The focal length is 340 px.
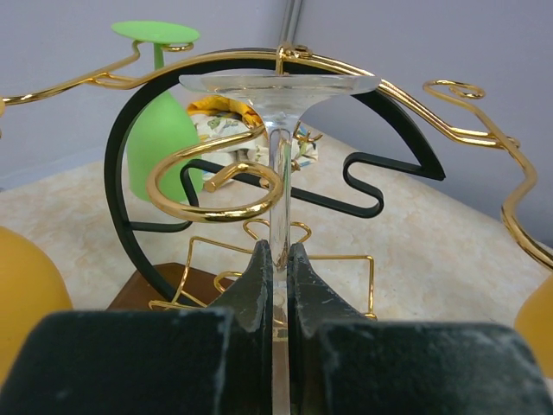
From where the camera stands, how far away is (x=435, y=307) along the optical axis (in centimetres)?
45.5

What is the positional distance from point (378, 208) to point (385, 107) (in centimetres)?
7.0

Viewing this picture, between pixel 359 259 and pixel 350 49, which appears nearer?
pixel 359 259

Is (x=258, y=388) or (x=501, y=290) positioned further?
(x=501, y=290)

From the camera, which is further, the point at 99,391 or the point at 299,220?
the point at 299,220

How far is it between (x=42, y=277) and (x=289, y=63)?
187 millimetres

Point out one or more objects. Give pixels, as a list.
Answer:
- clear wine glass [277, 147]

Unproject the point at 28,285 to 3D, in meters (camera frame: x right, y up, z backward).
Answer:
(-0.140, -0.043, -0.184)

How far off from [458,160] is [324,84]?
2.325ft

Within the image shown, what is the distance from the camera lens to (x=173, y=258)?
423 mm

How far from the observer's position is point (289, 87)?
4.27 inches

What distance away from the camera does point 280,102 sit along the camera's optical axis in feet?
0.37

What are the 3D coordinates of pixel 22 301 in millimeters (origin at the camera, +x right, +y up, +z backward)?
(-140, -51, -181)

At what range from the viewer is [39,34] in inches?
16.76

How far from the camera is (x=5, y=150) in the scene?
46.0cm

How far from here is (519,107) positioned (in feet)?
2.03

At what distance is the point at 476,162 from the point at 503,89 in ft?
0.48

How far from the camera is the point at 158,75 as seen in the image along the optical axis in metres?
0.21
